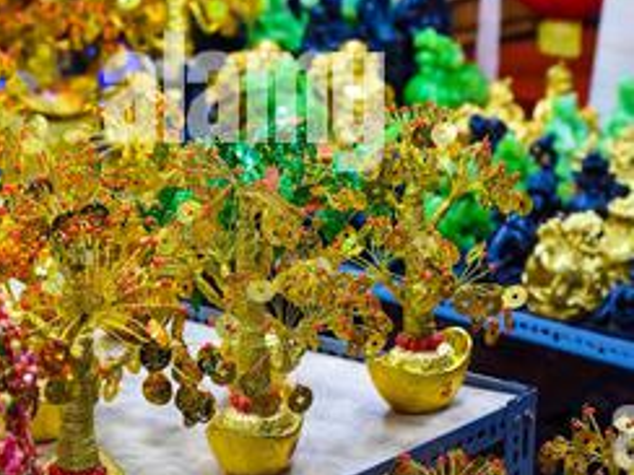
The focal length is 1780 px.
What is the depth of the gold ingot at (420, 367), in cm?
247.3
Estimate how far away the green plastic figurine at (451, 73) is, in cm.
439.8
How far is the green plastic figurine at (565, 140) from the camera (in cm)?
401.0
